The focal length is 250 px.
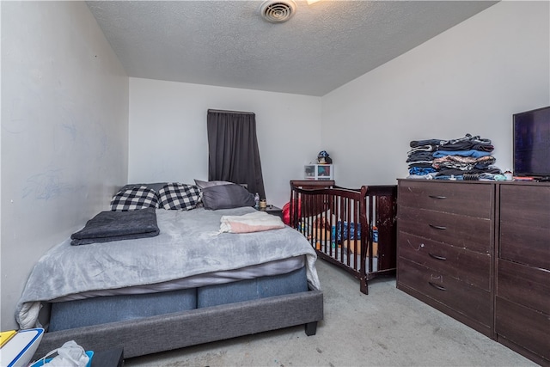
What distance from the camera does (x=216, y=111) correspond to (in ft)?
11.9

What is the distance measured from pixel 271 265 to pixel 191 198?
1.70m

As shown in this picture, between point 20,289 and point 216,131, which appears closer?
point 20,289

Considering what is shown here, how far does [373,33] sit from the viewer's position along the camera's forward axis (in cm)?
230

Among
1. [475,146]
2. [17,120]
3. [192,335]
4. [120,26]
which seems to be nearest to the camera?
[17,120]

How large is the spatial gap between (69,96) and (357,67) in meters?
2.89

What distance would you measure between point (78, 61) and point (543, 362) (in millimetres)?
3381

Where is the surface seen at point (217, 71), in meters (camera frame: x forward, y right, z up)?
(3.16, -0.72, 1.41)

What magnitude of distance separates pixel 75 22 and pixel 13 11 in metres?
0.74

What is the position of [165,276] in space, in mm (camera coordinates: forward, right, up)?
(1348, -589, -499)

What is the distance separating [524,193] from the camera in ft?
4.57

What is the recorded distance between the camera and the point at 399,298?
2070 millimetres

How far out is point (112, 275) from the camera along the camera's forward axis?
1283 mm

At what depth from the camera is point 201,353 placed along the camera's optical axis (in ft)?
4.70

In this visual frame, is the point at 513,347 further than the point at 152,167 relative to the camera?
No

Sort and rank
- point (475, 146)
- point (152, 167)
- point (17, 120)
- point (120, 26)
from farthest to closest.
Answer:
point (152, 167) > point (120, 26) > point (475, 146) > point (17, 120)

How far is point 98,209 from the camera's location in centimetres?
224

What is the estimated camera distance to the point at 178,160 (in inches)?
140

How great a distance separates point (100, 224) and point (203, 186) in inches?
62.8

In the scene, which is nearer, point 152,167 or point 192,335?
point 192,335

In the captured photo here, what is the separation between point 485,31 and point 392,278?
2254 mm

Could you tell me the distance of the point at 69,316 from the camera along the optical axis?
4.16ft

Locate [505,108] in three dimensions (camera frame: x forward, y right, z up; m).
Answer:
(1.87, 1.72, 0.56)
